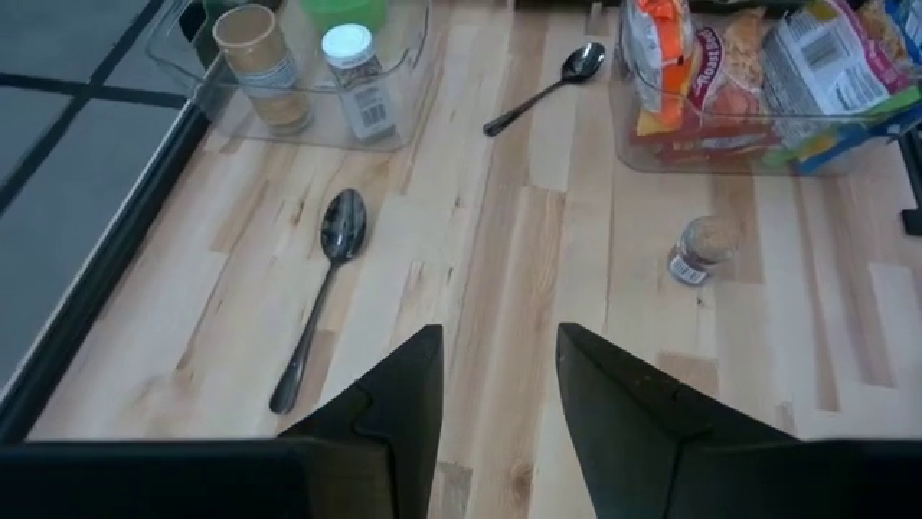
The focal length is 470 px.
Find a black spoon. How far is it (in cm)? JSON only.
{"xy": [323, 294], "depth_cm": 41.8}
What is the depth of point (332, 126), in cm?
46.7
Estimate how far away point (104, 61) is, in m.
1.917
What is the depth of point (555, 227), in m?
0.439
